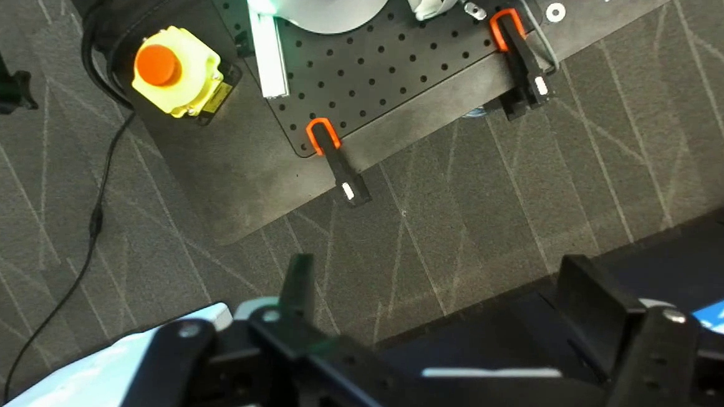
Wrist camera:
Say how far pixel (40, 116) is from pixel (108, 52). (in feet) about 3.2 feet
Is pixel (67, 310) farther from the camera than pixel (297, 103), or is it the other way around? pixel (67, 310)
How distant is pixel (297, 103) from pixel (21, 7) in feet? about 4.0 feet
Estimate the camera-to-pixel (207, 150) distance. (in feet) about 1.8 feet
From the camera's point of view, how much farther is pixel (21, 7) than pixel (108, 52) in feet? about 2.3 feet
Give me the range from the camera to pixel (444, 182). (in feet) about 4.2 feet
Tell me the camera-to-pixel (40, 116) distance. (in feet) about 4.2 feet
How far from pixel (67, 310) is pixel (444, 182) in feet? about 3.9 feet
